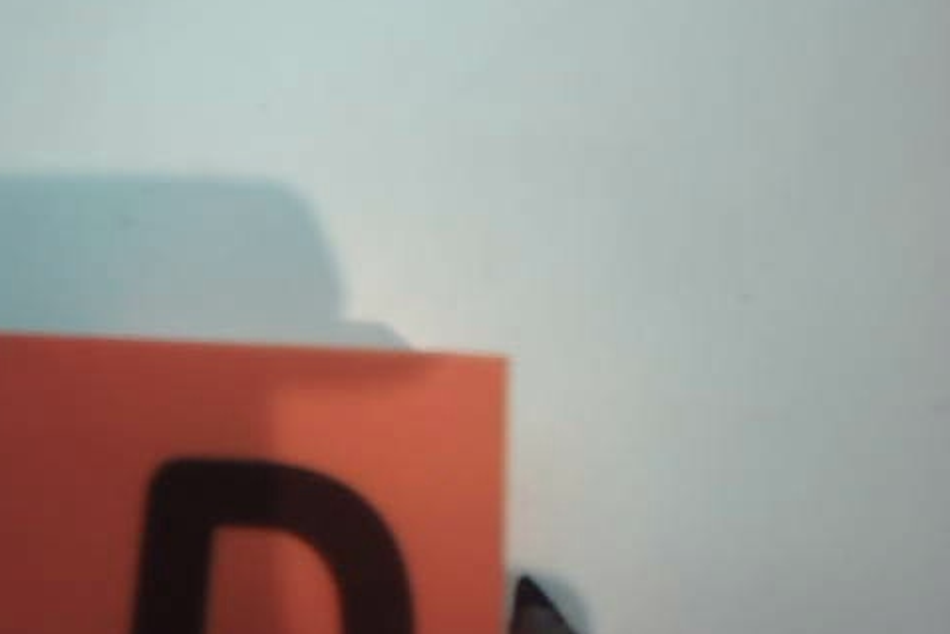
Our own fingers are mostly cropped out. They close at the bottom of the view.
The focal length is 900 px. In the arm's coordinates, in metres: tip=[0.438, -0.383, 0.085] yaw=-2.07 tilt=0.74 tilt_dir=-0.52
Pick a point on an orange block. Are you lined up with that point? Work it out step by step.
Orange block: at (213, 533)
Spot straight below the gripper: (258, 610)
Gap right in the image ≈ -0.003 m
Gap up in the image ≈ 0.009 m
Image right, in the arm's axes = (cos(yaw), sin(yaw)) = (cos(-2.07), sin(-2.07)) = (-0.479, -0.878)
Image up, in the arm's axes = (-sin(yaw), cos(yaw)) = (0.878, -0.479)
Move = gap right × image right + gap up × image up = -0.003 × (-0.479, -0.878) + 0.009 × (0.878, -0.479) = (0.009, -0.002) m
Goal = tip + move = (0.438, -0.383) + (0.009, -0.002) = (0.447, -0.385) m
Length of the move = √(0.009² + (-0.002)²) = 0.009 m
Lined up (within 0.02 m)? 0.009 < 0.02, so yes
